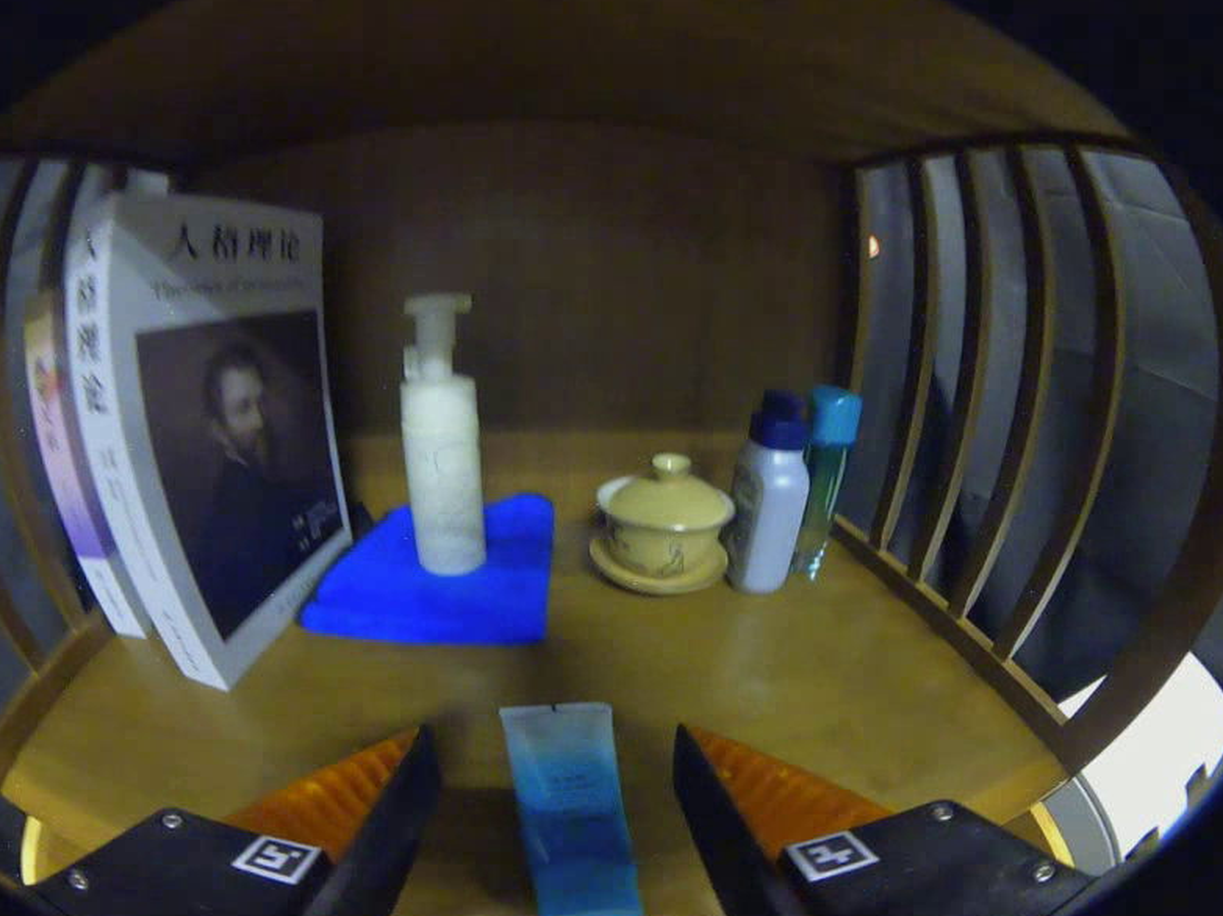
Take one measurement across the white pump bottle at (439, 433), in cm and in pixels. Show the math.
Physical size: about 4.3 cm
Edges: (401, 436), (479, 431)
Size in pixels = sqrt((479 - 401)^2 + (436 - 431)^2) = 78 px
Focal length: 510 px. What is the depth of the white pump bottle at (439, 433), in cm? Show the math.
Depth = focal length * physical size / size in pixels = 510 * 4.3 / 78 = 28.1 cm
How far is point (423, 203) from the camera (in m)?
0.286
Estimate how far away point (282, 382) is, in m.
0.247
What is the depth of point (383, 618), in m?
0.257
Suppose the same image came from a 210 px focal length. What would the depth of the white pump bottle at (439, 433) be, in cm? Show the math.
Depth = focal length * physical size / size in pixels = 210 * 4.3 / 78 = 11.6 cm
